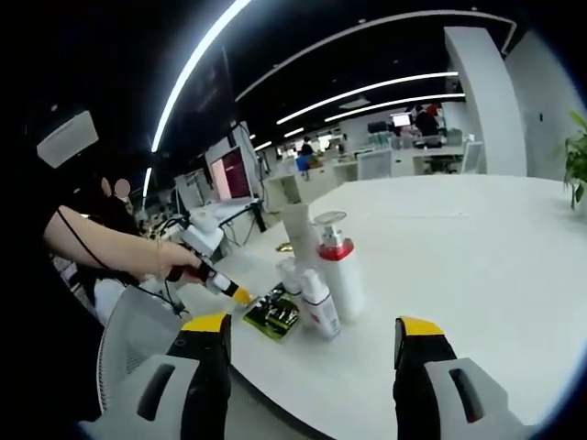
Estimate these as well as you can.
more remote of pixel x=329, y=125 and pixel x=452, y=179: Pixel x=329, y=125.
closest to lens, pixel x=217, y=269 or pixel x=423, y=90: Pixel x=217, y=269.
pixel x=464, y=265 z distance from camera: 0.271 m.
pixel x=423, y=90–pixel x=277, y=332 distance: 6.237 m.
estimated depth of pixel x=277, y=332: 0.280 m.
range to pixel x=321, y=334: 0.247 m.
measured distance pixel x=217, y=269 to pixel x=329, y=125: 5.757 m.
